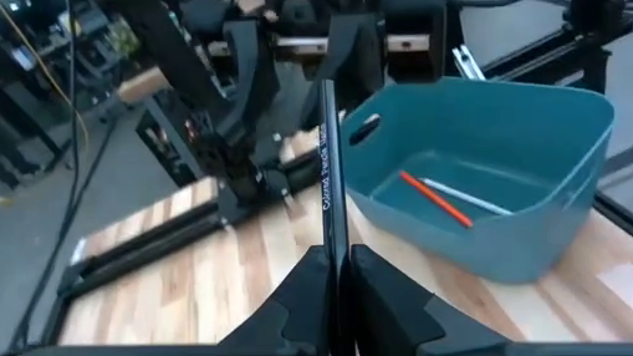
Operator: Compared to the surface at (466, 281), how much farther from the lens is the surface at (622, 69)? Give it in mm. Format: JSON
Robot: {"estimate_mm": 1584}
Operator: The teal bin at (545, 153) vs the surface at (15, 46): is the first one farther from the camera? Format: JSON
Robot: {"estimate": false}
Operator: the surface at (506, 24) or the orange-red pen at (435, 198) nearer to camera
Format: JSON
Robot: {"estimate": "orange-red pen at (435, 198)"}
